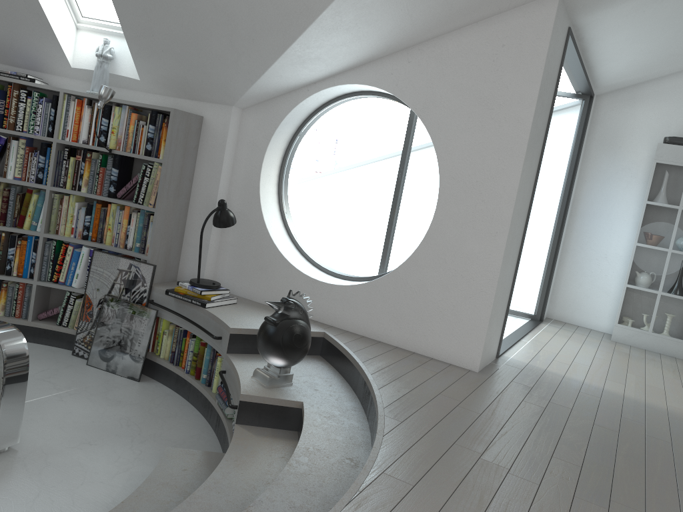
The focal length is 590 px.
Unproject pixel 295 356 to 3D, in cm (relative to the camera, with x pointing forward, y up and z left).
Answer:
(337, -67, 26)

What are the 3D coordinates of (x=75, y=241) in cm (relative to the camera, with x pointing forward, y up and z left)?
(472, -2, 213)

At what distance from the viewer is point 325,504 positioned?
2.29 m

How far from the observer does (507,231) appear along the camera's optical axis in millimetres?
3786

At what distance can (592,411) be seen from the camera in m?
3.51

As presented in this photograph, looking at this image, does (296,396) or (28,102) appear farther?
(28,102)

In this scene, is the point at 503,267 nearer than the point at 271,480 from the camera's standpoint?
No

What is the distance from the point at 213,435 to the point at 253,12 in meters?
2.67

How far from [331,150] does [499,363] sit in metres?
32.1

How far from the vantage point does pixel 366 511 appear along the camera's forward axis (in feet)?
6.47

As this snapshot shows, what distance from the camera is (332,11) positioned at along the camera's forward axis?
3.36 metres

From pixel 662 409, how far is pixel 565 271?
2.77 metres

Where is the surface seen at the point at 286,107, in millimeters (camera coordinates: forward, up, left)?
(4547, 1005, 423)

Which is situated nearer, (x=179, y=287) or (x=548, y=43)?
(x=548, y=43)

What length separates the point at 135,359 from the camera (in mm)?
4451

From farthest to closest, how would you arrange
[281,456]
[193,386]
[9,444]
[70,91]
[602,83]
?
1. [602,83]
2. [70,91]
3. [193,386]
4. [9,444]
5. [281,456]

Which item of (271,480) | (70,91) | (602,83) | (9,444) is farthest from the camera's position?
(602,83)

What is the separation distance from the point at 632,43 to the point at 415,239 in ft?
120

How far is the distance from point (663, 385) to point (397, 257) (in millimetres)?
36868

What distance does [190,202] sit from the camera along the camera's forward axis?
4814 millimetres

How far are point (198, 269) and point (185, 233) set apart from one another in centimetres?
63

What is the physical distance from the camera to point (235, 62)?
411 centimetres

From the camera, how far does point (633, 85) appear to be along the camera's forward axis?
6160 mm
